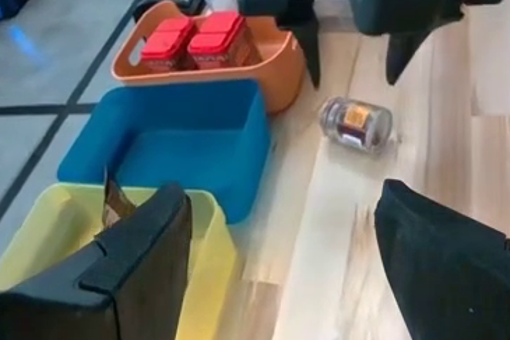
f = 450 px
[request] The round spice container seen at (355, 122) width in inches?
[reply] 1.7 inches.
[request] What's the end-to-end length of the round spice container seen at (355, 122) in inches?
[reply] 2.6 inches.
